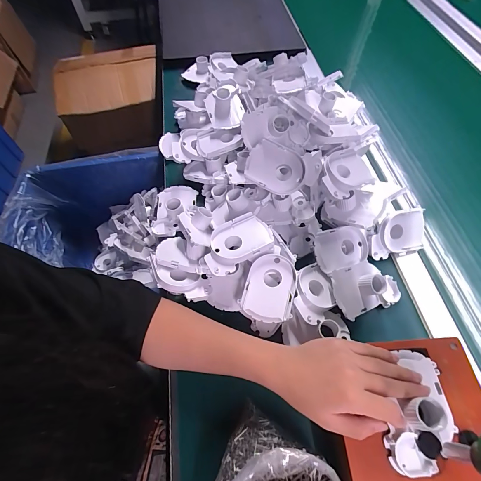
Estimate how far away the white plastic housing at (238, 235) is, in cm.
39.5
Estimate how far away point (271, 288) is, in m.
0.36
